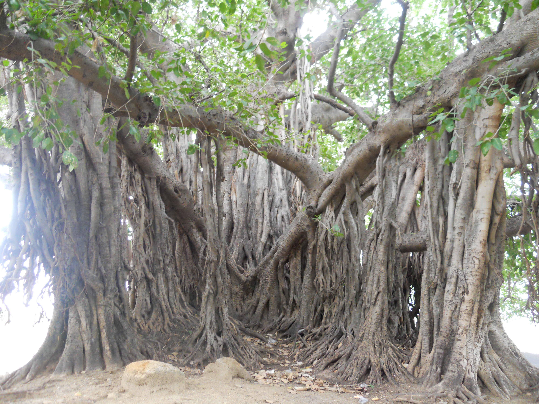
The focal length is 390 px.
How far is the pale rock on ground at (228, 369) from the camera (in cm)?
299.0
